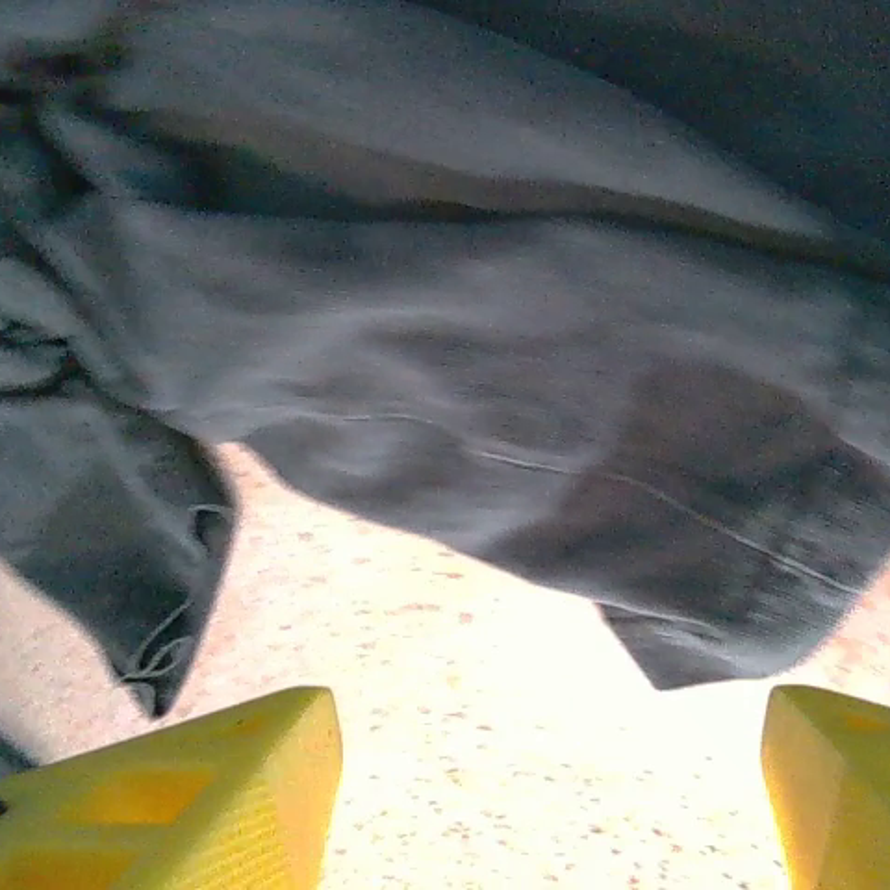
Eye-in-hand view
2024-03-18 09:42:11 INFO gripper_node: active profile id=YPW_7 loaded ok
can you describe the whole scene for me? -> a dark, crumpled piece of clothing is spread over a pale speckled surface, with its folds and a seam showing. two yellow gripper fingers poke in from the bottom corners, and the light is very bright between them.
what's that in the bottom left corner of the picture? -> it's a yellow gripper finger with a ridged inner face.
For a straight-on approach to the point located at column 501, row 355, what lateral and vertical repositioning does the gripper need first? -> left by 1.0 centimeters, then up by 1.8 centimeters
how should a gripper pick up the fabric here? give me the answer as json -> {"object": "dark fabric garment", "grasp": "pinch a raised fold between the jaws", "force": "gentle but firm", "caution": "lift slowly so it doesn't slip or snag"}
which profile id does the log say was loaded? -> YPW_7
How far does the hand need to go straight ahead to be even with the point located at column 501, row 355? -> 9.2 centimeters
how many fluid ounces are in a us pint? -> there are 16 us fluid ounces in a us pint.
